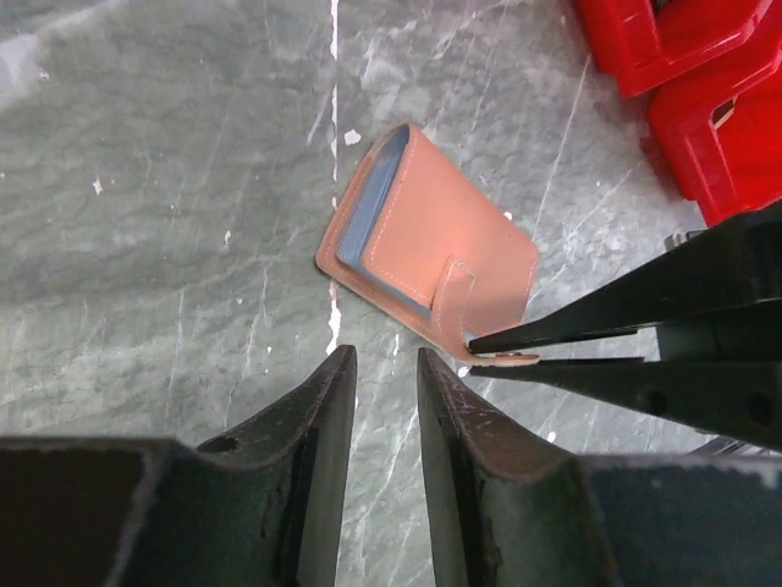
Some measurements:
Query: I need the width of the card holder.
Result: Probably around 7.5 cm.
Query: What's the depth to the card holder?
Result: 20.7 cm, roughly.
